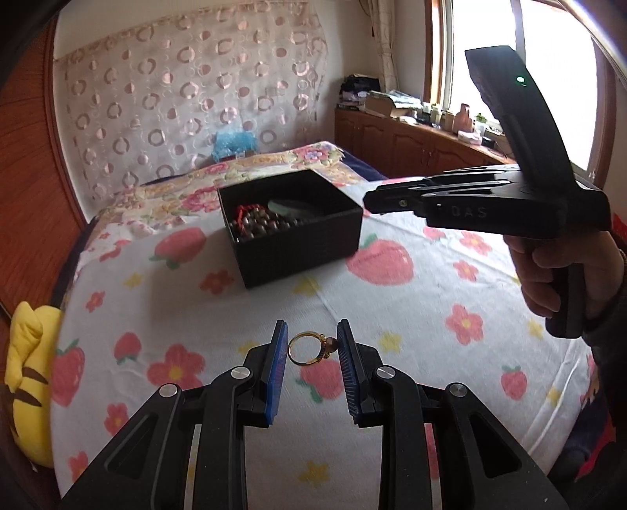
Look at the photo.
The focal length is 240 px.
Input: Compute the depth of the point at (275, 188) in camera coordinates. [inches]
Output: That's 12 in.
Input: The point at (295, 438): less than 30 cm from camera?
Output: Yep.
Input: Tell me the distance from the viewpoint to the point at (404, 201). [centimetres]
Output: Somewhere near 15 cm.
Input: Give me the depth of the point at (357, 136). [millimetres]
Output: 1834 mm from the camera.
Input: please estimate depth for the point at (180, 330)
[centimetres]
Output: Maybe 19 cm.
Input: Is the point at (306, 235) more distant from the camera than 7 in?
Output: Yep.
